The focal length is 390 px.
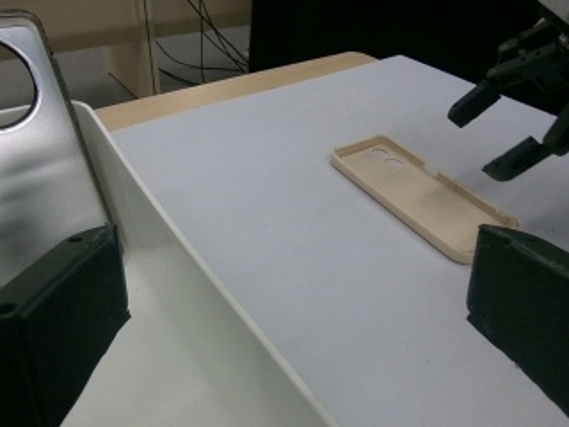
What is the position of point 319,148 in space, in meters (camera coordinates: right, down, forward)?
(0.037, -0.069, 0.414)

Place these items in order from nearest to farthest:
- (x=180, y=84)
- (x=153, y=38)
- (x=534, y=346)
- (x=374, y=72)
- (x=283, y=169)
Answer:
(x=534, y=346) < (x=283, y=169) < (x=374, y=72) < (x=153, y=38) < (x=180, y=84)

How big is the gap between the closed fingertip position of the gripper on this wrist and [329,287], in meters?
0.167

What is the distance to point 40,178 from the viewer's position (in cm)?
23.4

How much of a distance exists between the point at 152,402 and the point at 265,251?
0.129 meters

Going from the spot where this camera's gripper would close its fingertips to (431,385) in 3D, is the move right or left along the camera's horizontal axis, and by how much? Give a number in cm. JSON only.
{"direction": "right", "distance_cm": 8.1}

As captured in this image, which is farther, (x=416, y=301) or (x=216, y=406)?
(x=416, y=301)

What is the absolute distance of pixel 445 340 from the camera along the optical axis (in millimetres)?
251

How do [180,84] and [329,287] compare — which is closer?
[329,287]

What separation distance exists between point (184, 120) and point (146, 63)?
1410 millimetres

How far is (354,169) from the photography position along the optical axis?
0.388 meters

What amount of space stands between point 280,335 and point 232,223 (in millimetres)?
107

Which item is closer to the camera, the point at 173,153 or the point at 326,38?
the point at 173,153

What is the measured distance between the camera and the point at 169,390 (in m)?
0.206

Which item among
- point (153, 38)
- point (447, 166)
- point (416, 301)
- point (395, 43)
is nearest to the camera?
point (416, 301)

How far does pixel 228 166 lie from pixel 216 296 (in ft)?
0.765

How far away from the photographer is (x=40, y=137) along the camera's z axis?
23.3cm

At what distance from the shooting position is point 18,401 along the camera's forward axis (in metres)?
0.060

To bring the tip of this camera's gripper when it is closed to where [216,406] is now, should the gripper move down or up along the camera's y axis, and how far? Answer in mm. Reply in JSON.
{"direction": "down", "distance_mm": 95}

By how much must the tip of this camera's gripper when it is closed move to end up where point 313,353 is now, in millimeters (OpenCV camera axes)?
(13, 77, 119)

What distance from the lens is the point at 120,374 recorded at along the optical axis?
0.686ft

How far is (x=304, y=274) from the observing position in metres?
0.279

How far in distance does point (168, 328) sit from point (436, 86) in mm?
518

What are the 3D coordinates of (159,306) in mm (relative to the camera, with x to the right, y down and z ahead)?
(-79, 59, 240)

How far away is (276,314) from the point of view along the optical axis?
0.252 meters

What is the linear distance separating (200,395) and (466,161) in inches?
14.21

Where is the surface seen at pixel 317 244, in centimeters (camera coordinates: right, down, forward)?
(2.5, 2.4, 30.4)
